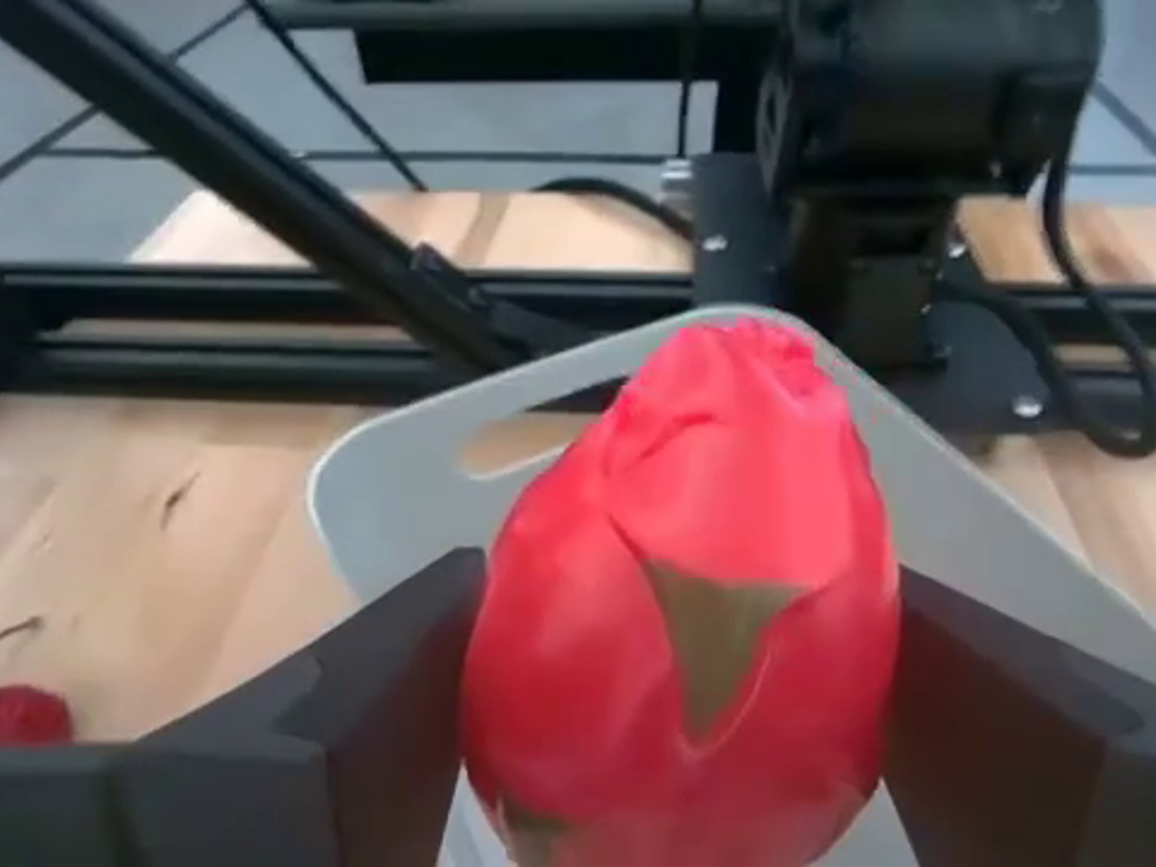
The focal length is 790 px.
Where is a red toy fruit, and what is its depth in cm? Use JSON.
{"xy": [685, 646], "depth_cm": 7.5}
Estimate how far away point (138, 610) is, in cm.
25.0
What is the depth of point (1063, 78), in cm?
20.6
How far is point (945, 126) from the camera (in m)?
0.217
